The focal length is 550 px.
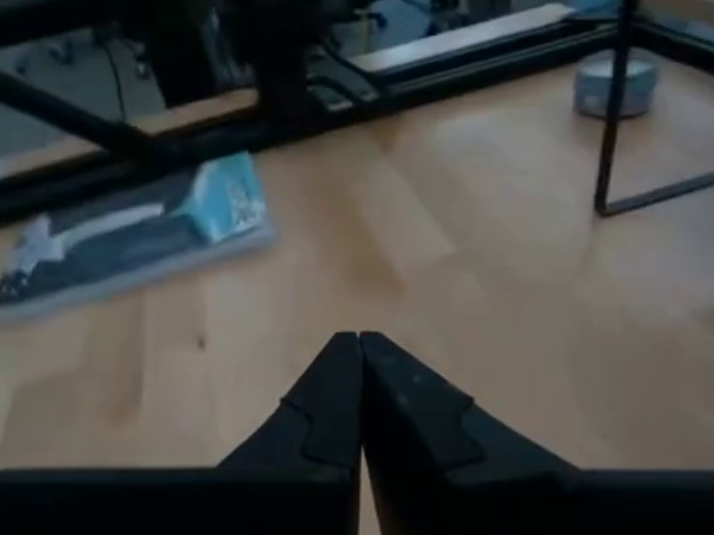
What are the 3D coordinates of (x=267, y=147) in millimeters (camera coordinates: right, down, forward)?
(-89, -119, 537)

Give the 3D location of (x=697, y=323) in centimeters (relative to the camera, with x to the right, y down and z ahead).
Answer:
(17.7, 2.9, 30.2)

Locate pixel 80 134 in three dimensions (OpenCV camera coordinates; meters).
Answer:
(-0.252, -0.122, 0.476)

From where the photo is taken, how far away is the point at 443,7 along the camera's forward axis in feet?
8.992

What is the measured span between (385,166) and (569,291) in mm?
203

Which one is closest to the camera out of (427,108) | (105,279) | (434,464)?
(434,464)

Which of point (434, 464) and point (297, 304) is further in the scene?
point (297, 304)

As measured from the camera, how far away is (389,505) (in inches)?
3.21

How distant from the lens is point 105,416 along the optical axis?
1.000 ft

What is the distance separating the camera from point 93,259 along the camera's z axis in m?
0.416

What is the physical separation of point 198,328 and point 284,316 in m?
0.058

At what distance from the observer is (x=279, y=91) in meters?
0.510

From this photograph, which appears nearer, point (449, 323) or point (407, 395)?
point (407, 395)

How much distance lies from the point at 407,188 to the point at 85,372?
27.3cm

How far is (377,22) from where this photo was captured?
3.170 m

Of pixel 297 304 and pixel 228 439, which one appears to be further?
pixel 297 304

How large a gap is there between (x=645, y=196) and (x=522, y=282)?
0.392 ft

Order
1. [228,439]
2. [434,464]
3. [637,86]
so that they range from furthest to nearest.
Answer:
[637,86], [228,439], [434,464]

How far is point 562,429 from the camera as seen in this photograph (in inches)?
10.39

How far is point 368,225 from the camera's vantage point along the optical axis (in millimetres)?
413

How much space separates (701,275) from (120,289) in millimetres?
377

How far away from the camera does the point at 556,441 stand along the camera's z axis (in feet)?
0.852

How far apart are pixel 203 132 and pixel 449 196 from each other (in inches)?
10.61
